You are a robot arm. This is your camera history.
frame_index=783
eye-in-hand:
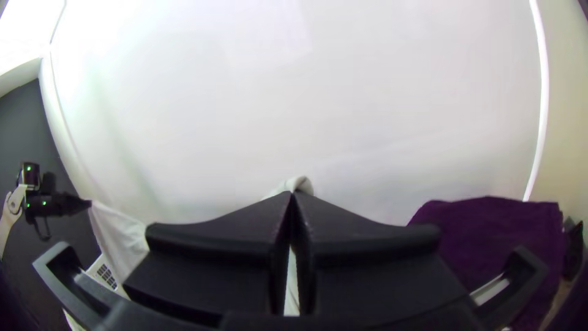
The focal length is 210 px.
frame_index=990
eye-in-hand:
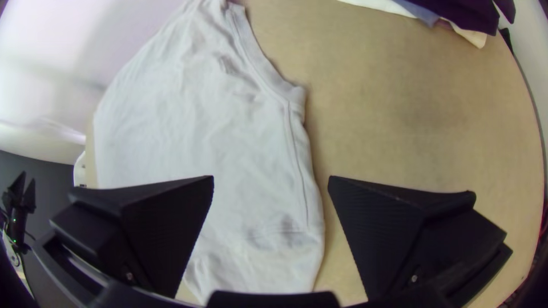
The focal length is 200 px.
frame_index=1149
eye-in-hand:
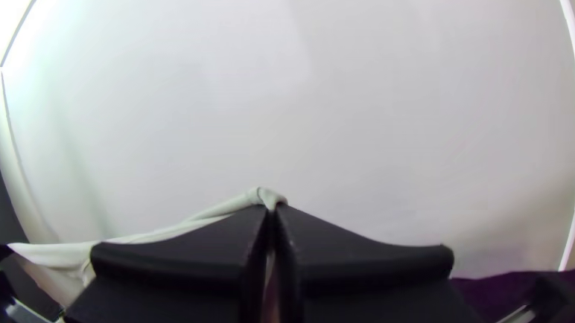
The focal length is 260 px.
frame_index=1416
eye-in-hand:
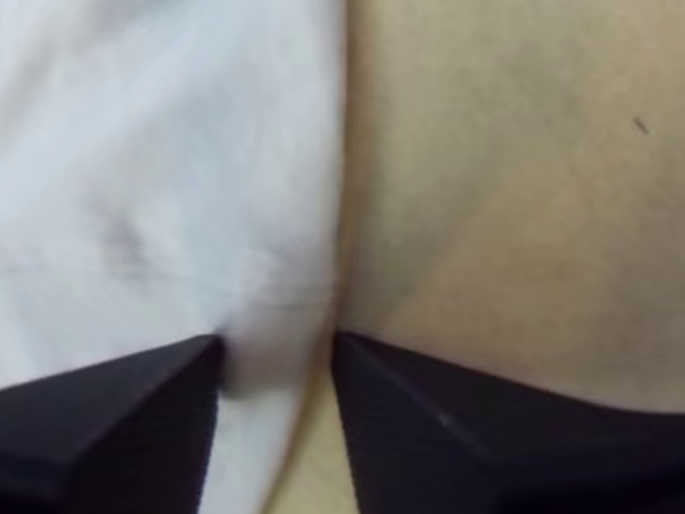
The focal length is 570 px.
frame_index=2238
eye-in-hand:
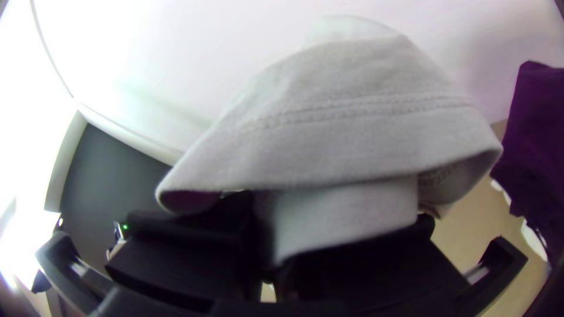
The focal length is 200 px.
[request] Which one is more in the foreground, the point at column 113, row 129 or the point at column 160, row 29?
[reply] It's the point at column 160, row 29.
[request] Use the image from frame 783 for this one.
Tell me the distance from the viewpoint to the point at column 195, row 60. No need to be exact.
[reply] The depth is 408 mm.
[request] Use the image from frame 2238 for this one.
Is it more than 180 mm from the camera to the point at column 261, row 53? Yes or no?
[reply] Yes.
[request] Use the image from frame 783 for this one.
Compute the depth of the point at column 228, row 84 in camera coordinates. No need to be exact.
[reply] Depth: 422 mm.
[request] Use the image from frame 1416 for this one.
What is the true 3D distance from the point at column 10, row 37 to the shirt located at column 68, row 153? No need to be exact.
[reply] 36 mm or so.
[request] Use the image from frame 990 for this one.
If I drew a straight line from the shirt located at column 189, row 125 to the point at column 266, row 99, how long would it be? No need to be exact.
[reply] It comes to 124 mm.
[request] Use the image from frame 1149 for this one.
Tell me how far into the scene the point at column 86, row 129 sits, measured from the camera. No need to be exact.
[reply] Roughly 515 mm from the viewpoint.
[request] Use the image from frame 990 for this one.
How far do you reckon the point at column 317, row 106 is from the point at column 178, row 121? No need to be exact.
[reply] Looks like 206 mm.
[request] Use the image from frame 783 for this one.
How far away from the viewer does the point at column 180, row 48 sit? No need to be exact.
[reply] About 400 mm from the camera.
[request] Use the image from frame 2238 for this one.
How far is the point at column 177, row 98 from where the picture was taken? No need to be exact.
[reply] 608 mm from the camera.
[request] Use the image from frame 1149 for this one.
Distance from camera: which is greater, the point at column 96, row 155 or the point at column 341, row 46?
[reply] The point at column 96, row 155 sits farther back.
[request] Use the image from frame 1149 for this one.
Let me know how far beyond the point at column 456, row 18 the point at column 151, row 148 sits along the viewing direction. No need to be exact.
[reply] It's 192 mm deeper.
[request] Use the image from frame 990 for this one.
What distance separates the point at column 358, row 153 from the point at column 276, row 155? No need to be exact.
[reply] Just about 84 mm.
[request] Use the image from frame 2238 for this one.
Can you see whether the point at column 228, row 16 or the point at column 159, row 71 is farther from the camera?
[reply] The point at column 159, row 71.
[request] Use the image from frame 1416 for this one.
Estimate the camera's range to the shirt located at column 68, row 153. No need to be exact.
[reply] 119 mm, roughly.
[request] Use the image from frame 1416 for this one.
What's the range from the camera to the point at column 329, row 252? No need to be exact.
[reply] It's about 111 mm away.
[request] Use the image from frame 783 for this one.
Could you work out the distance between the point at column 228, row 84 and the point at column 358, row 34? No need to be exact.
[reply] Roughly 278 mm.
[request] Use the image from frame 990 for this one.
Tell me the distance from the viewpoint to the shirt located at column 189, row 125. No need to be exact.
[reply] Close to 264 mm.
